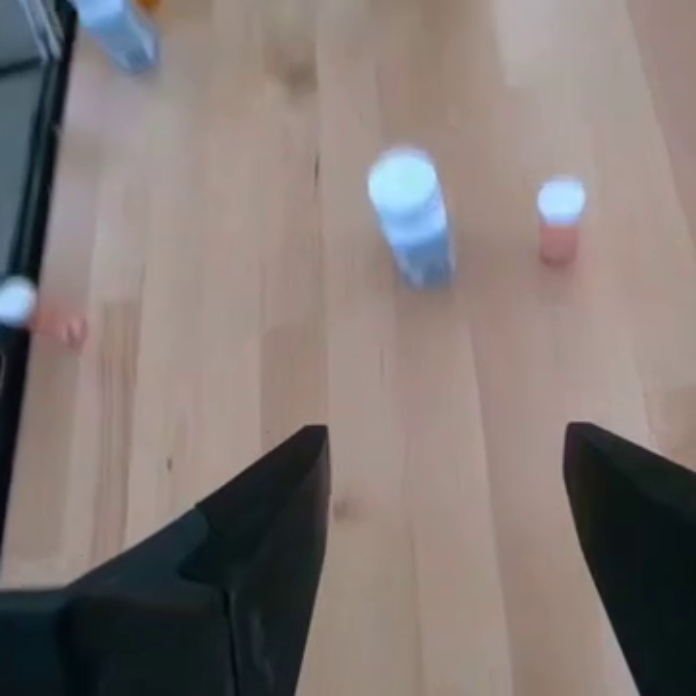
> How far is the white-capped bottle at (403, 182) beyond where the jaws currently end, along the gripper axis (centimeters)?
26.0
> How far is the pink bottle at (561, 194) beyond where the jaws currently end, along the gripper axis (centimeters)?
25.8
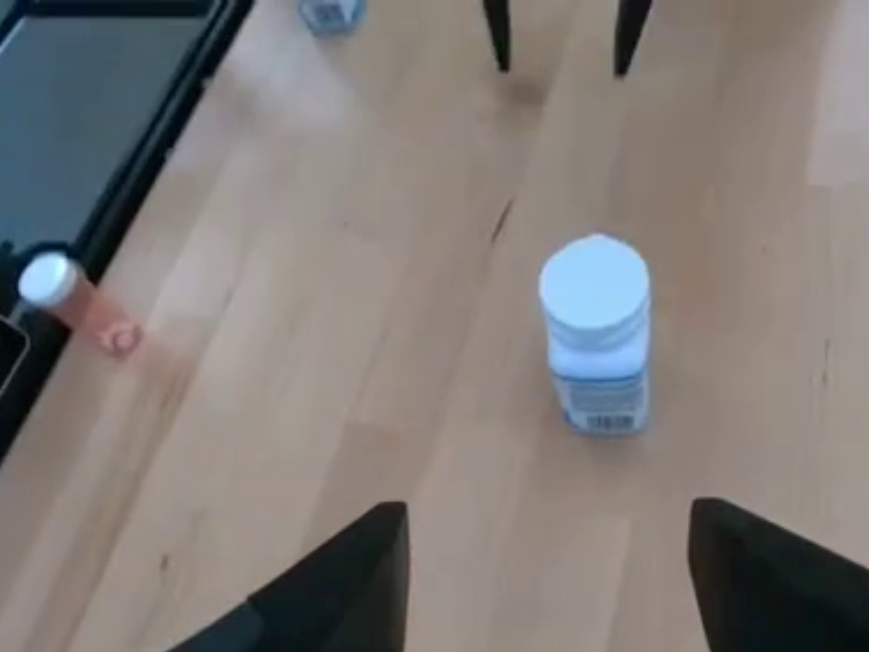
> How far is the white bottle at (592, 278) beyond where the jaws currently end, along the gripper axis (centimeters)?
17.1
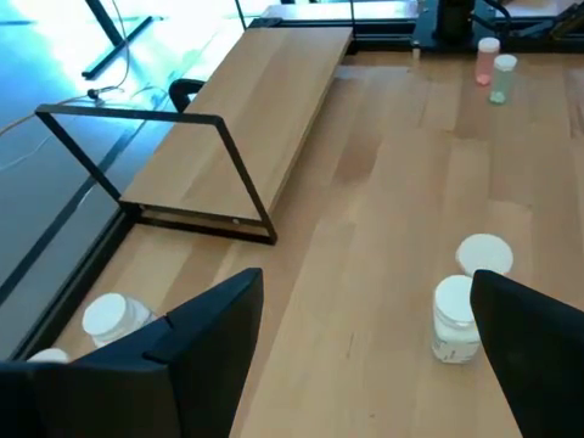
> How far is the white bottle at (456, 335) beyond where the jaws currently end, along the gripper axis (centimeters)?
15.6
